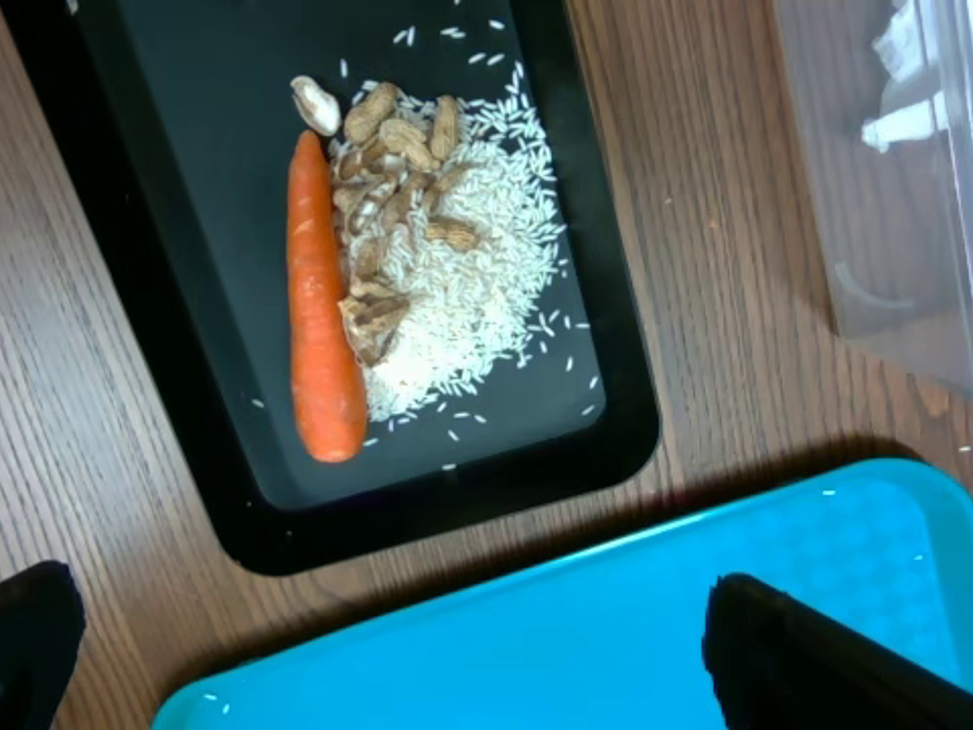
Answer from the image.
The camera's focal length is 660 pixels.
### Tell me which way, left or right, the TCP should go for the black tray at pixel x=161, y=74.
Left

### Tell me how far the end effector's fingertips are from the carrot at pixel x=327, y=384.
About 0.176 meters

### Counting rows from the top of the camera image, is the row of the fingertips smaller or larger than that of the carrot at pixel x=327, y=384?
Larger

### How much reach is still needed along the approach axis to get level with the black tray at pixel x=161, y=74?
About 0.221 meters

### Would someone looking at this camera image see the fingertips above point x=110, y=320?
No

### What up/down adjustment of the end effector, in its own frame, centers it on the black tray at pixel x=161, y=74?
Up: 0.062 meters

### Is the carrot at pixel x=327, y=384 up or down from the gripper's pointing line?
Down

